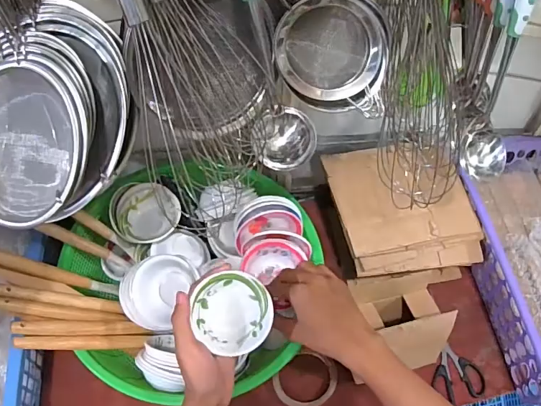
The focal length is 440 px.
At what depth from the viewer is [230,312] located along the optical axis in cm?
46.2

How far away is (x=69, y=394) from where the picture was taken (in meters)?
0.57

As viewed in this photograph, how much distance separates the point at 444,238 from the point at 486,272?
12.8cm

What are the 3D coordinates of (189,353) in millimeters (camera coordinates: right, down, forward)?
(-78, 145, 406)

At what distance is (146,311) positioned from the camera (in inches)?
18.78

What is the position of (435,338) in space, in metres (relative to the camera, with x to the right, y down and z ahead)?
(0.222, 0.174, 0.538)

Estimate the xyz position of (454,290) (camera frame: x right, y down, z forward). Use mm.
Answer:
(315, 140, 696)

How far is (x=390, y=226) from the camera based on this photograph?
22.79 inches

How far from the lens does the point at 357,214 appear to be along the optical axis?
0.59 m

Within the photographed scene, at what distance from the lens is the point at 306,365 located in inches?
23.90

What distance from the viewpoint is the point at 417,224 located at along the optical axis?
1.904ft

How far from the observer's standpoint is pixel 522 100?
0.70m

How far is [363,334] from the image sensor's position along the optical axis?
17.65 inches
